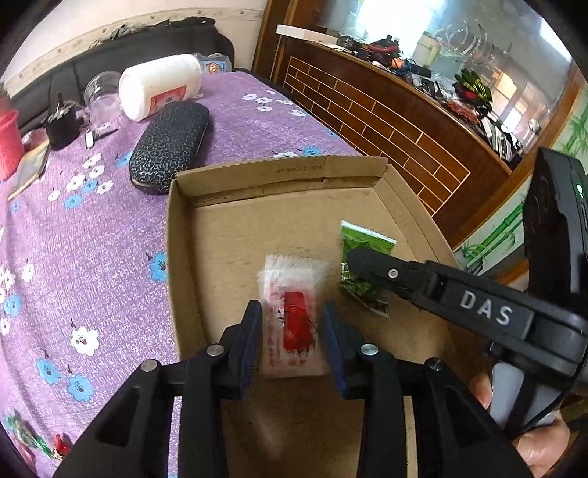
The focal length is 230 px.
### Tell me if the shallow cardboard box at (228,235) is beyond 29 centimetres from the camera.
No

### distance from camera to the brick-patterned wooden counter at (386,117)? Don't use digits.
Sixty-five centimetres

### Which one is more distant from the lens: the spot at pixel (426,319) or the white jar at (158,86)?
The white jar at (158,86)

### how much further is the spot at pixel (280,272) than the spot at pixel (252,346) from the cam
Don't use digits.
Seven centimetres

